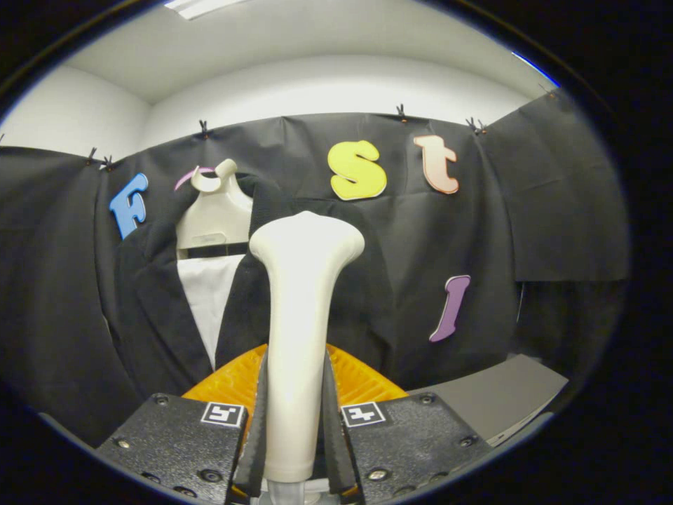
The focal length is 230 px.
Which lies at the greater depth: the white shirt @ <207, 299> or the cream-white garment steamer @ <299, 315>?
The white shirt
How much further from the camera does the point at <282, 162> appear to be than the black suit jacket @ <155, 308>? Round it. Say it as you would aloud.
Fifty centimetres
How far is the point at <233, 194> from where the picture was taken? Round it. Say it as you would aloud.
Twenty-six centimetres
is the cream mannequin torso @ <216, 210> behind the point at <432, 368> depth-wise
Reply YES or NO.
NO
Quick one: depth of the point at <399, 245>? Round it. Say it as you would aloud.
Seventy-two centimetres
At what distance from the camera does the point at <424, 255> appear? Round it. Say it as you would aloud.
Seventy-three centimetres
what is distance of the point at <381, 111> to the camera
Round it. Say it as you would aloud.
Seventy-four centimetres
How far apart, point to point, are the cream mannequin torso @ <216, 210> and the white shirt @ <207, 299>? Round it. Say it as you would aloud.
Thirteen centimetres
